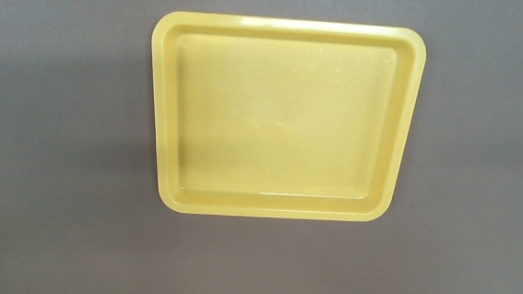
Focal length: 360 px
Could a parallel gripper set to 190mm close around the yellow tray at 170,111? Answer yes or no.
No
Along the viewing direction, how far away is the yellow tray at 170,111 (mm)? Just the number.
471
